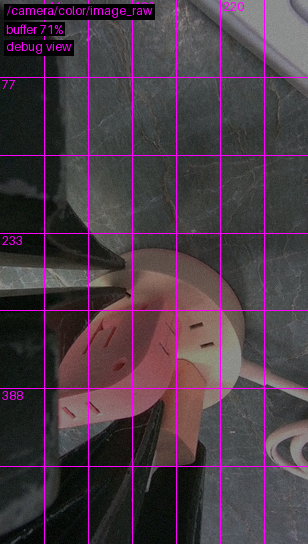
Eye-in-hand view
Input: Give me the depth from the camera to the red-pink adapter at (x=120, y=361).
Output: Roughly 4.3 inches.
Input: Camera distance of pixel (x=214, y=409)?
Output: 8.6 inches, roughly.
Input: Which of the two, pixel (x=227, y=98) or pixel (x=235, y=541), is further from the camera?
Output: That's pixel (x=235, y=541).
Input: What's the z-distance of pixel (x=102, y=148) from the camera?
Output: It's 5.8 inches away.
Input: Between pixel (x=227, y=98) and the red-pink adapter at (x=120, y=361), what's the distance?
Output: I'd say 4.5 inches.
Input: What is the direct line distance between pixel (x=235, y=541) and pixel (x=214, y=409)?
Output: That's roughly 9.3 inches.
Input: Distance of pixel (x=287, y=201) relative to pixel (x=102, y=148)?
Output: roughly 3.6 inches
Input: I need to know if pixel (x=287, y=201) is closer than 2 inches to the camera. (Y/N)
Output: N.
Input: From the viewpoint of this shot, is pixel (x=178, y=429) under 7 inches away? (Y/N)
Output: Y.
